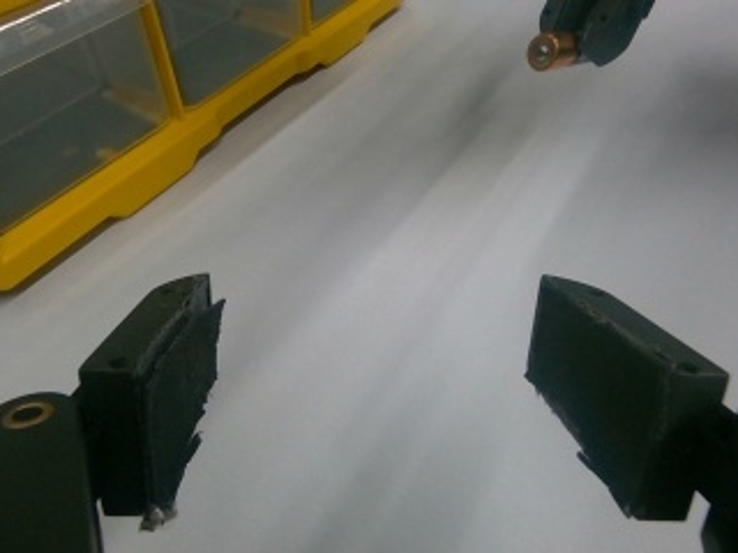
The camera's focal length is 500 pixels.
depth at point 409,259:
0.252m
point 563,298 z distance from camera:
0.096m
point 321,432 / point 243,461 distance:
0.032m
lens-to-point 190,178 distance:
0.285m
